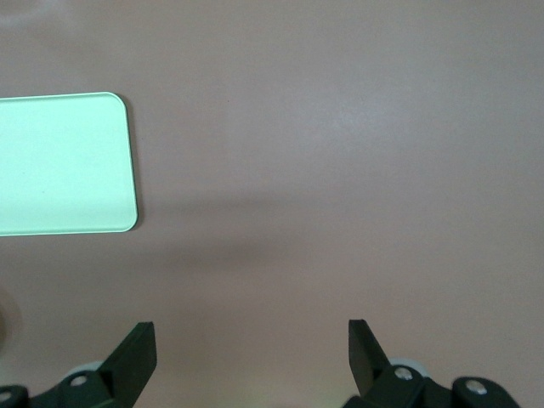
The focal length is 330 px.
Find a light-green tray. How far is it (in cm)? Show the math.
Position in the image: (66, 180)
Endpoints: (63, 95), (69, 233)
Size in the image = √((69 - 63)² + (233 - 95)²) = 138 px
Actual size ≈ 26.9 cm
Depth = focal length × actual size / size in the image = 330 × 26.9 / 138 = 64.3 cm
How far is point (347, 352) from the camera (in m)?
0.67
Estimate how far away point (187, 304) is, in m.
0.68
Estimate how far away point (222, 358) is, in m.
0.69
